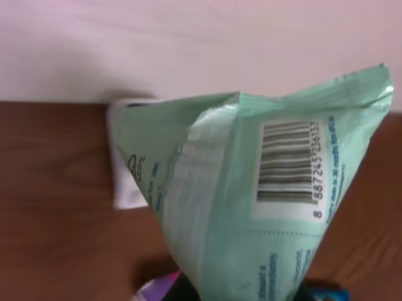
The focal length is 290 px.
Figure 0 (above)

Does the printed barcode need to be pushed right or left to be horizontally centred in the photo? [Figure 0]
left
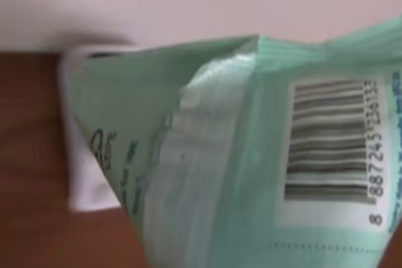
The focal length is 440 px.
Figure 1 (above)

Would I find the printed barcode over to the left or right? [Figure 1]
right
